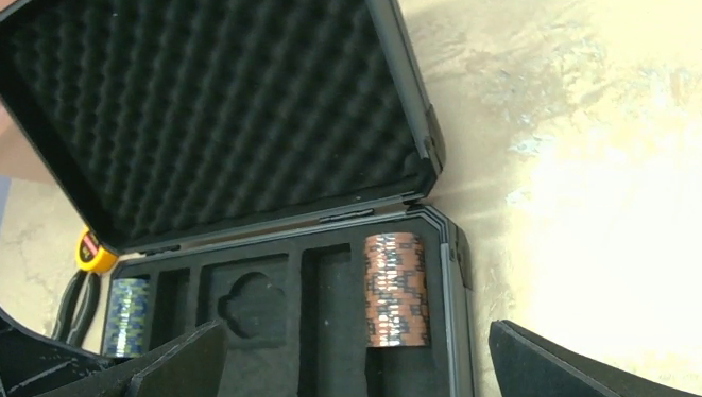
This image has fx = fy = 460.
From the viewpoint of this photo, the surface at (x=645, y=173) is 28 cm away.
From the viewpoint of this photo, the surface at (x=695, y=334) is 24 cm away.
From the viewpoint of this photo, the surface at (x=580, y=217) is 29 cm away.
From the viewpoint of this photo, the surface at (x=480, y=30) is 37 cm away.
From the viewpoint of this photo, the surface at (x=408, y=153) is 30 cm away.
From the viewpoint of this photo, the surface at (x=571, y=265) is 29 cm away.
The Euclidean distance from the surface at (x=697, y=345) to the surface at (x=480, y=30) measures 26 cm.
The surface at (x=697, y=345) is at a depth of 24 cm.
